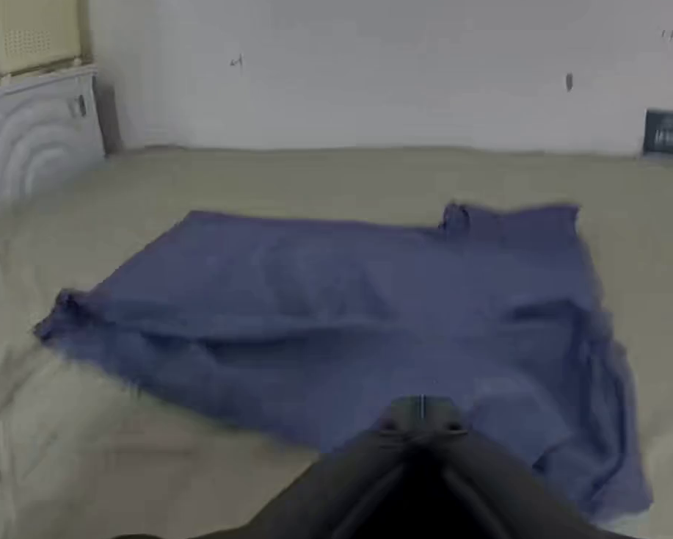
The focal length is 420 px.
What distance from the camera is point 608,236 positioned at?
1.583 feet

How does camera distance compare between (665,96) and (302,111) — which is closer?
(665,96)

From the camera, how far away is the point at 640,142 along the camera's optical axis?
0.86 metres

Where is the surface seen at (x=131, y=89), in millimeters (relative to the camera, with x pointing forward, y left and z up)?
(1391, 809, 642)

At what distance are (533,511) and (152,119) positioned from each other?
1.65m

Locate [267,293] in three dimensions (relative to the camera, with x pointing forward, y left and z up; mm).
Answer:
(454, 75, -26)

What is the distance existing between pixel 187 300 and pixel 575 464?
1.324 ft

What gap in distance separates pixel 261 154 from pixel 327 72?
0.30 m

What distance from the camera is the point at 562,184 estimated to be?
691 millimetres

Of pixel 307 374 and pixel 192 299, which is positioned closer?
pixel 307 374

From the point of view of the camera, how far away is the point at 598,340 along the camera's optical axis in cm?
30.2

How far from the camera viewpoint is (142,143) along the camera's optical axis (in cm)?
148.8

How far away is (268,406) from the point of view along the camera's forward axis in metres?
0.32

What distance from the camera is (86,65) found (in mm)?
1254

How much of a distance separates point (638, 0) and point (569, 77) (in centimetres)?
29.0

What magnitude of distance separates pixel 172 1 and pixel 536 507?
155.5 cm

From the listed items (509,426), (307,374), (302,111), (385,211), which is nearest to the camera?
(509,426)

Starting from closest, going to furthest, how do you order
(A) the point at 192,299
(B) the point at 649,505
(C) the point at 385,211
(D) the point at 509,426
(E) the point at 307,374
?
(B) the point at 649,505, (D) the point at 509,426, (E) the point at 307,374, (A) the point at 192,299, (C) the point at 385,211

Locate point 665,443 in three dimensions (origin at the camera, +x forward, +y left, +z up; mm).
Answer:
(220, -225, -136)

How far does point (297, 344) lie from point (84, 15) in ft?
5.65

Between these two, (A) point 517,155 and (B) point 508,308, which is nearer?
(B) point 508,308

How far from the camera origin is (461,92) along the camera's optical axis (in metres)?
0.99

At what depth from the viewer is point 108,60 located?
137.4 centimetres
